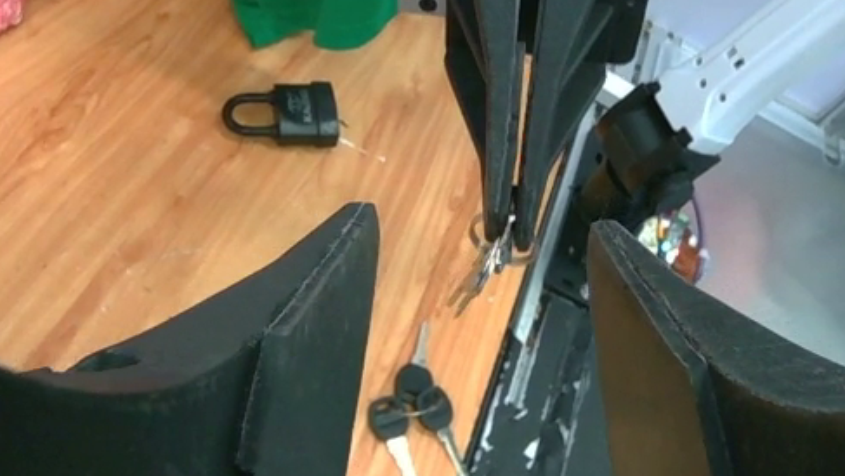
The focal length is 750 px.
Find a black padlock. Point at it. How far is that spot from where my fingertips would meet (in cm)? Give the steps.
Where the fingertips would meet: at (479, 221), depth ≈ 14.9 cm
Black padlock: at (304, 103), depth ≈ 60.3 cm
Ahead = object depth − fingertip depth = 60.3 − 14.9 = 45.4 cm
Right of the fingertips ≈ -14.3 cm
Down from the fingertips ≈ -3.8 cm
Distance = √(ahead² + right² + down²) = √(45.4² + (-14.3)² + (-3.8)²) = 47.8 cm
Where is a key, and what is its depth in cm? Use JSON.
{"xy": [386, 410], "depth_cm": 50.3}
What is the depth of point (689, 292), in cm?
9.8
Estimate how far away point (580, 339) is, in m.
0.599
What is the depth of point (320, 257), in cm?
10.8
